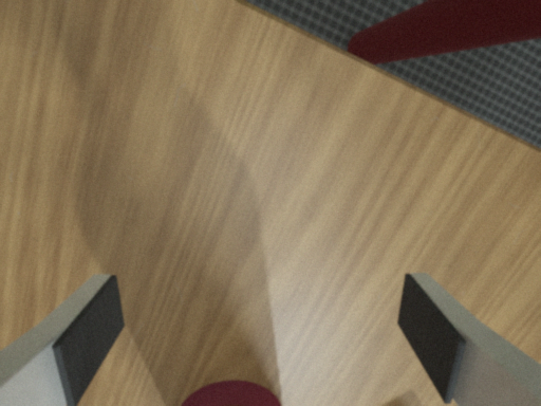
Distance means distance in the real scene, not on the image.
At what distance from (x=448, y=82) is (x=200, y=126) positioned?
102.6cm

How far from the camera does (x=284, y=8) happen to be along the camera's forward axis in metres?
0.832

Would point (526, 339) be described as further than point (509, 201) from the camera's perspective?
Yes

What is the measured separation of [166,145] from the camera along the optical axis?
132 mm

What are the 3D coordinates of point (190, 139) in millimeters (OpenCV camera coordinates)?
(-33, -26, 132)

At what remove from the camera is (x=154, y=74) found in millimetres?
123

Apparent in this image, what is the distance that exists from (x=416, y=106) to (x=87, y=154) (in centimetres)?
13.9

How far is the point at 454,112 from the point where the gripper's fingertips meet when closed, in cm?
11.6

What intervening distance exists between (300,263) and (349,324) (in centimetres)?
4.8

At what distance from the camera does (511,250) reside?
0.166 meters

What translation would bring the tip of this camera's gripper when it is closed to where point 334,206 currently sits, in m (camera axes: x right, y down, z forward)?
(0.032, -0.026, 0.057)

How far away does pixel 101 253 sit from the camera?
0.479 feet

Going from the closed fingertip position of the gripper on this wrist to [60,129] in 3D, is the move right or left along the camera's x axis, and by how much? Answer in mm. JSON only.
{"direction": "left", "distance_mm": 81}

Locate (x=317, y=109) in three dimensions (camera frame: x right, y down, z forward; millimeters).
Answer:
(20, -39, 133)

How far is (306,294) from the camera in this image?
16.4 centimetres

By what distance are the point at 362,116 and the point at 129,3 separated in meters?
0.098

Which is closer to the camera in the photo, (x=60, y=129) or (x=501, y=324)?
(x=60, y=129)

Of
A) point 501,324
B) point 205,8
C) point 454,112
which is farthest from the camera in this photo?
point 501,324

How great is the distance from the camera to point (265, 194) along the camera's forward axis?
14.3 cm

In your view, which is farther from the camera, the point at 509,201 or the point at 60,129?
the point at 509,201

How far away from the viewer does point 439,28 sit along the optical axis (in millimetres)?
480

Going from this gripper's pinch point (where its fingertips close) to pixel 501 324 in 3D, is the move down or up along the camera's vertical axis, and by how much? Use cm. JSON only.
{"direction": "down", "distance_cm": 4.2}

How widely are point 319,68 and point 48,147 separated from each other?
11.3 centimetres

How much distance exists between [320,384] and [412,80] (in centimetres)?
94.9

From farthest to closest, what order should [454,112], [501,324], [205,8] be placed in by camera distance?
[501,324], [454,112], [205,8]

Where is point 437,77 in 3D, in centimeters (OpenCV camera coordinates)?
(48.6, -36.4, 92.7)

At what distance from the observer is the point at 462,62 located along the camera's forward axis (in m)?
0.919
